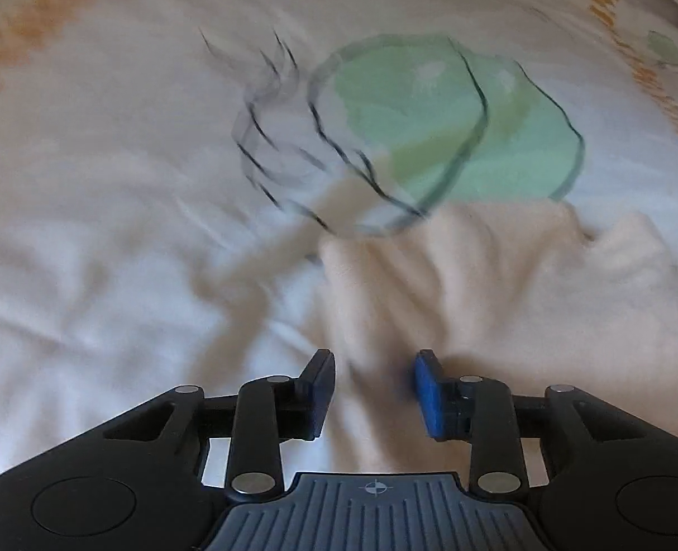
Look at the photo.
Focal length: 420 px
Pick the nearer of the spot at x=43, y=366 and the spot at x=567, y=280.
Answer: spot at x=43, y=366
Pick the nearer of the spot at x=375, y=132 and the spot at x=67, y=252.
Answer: spot at x=67, y=252
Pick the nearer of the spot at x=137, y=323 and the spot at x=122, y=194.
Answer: spot at x=137, y=323
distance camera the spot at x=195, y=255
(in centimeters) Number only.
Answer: 18.0
